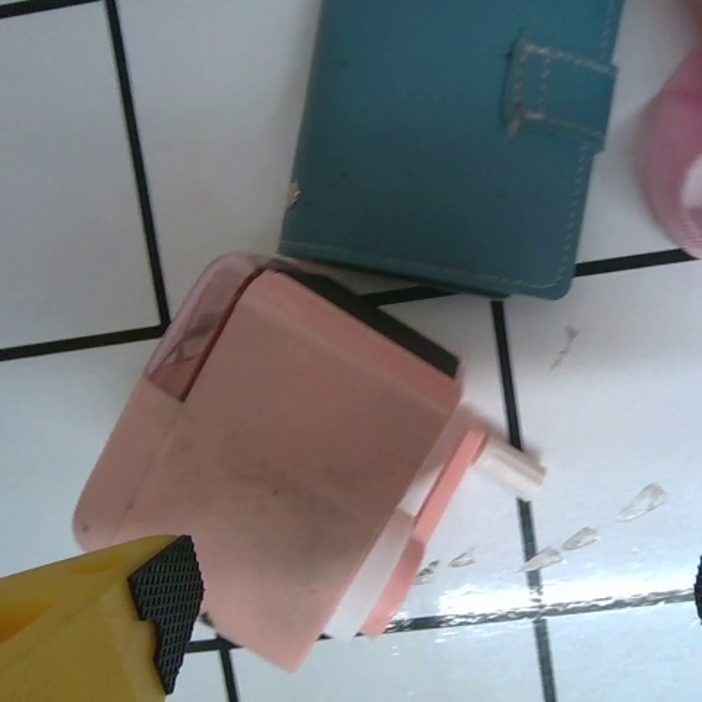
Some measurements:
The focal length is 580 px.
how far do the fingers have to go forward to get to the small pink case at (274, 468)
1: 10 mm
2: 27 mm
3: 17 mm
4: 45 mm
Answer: 2
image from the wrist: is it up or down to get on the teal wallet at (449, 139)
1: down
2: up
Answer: 2
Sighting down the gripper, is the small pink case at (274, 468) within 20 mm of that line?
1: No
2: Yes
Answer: 1
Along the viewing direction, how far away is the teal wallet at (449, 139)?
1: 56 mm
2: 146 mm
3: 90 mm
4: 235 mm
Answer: 2
